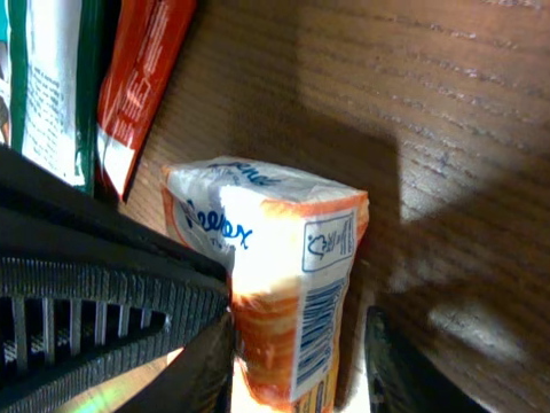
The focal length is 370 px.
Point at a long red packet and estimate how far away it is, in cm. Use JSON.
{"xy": [152, 18], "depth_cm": 11.8}
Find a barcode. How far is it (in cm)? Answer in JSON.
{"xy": [323, 297], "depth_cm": 8.5}
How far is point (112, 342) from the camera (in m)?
0.086
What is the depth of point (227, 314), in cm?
8.9
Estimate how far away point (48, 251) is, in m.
0.068
